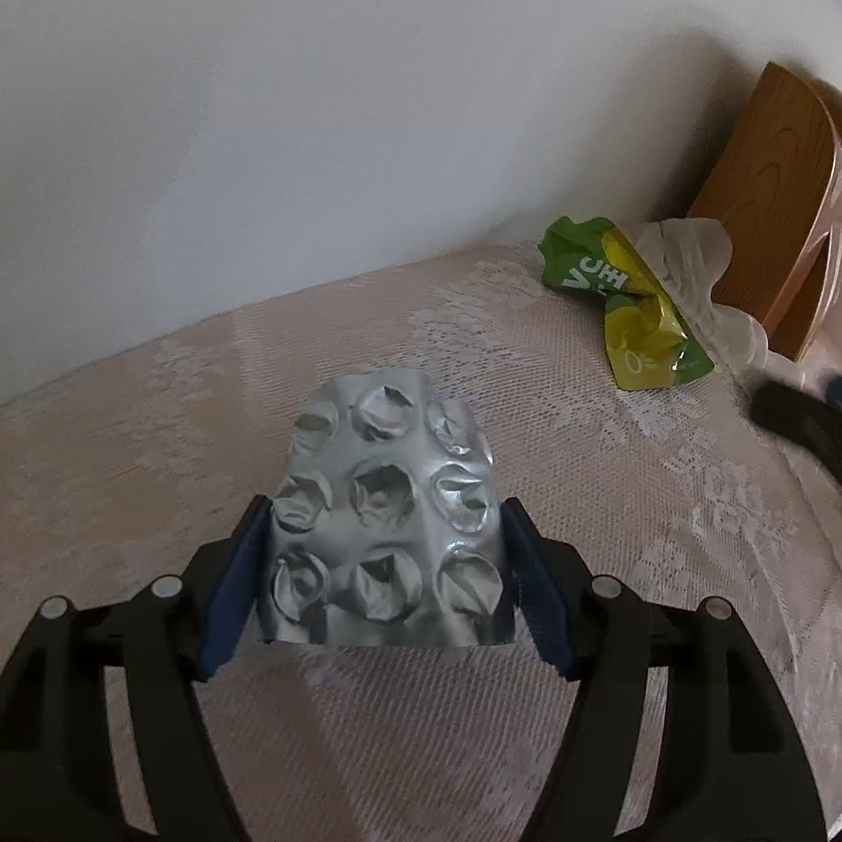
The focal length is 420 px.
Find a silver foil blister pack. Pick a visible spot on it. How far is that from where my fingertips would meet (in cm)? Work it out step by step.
Where the fingertips would meet: at (384, 517), depth ≈ 13.1 cm
Silver foil blister pack: at (386, 544), depth ≈ 8.6 cm
Ahead = object depth - fingertip depth = 8.6 - 13.1 = -4.5 cm
Right of the fingertips ≈ 0.0 cm
Down from the fingertips ≈ -0.6 cm
Total distance = √(ahead² + right² + down²) = √((-4.5)² + 0.0² + (-0.6)²) = 4.5 cm
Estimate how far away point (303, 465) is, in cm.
10.2
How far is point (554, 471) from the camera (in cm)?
14.8
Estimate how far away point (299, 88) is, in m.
0.11
